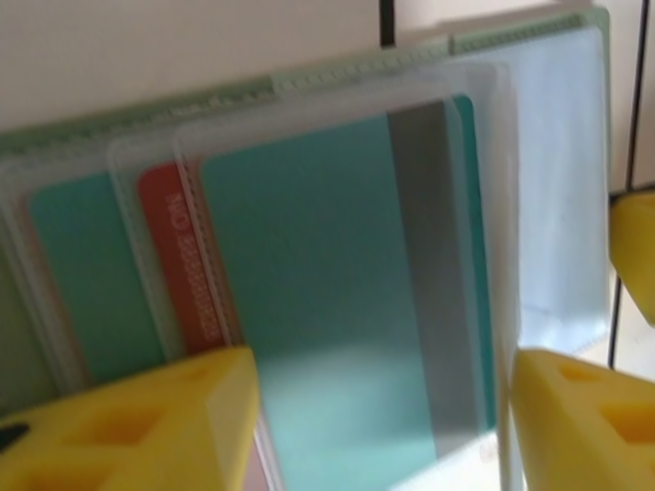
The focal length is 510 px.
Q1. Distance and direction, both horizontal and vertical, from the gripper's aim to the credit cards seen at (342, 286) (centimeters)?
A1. 0.8 left / 1.1 up

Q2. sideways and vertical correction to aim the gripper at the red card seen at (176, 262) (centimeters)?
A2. 3.5 left / 2.3 up

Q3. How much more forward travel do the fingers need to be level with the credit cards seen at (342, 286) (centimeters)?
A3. 1.1

